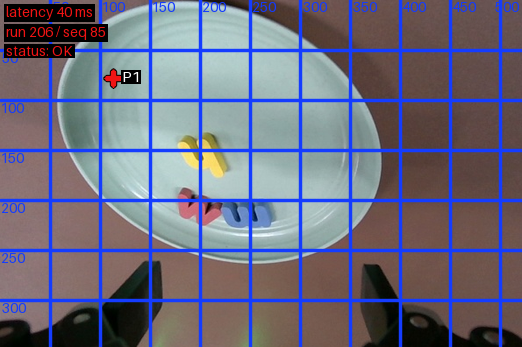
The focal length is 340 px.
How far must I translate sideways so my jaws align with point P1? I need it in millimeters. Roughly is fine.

left 92

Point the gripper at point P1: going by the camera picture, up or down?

up

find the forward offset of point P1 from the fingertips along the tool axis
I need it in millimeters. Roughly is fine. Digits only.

49

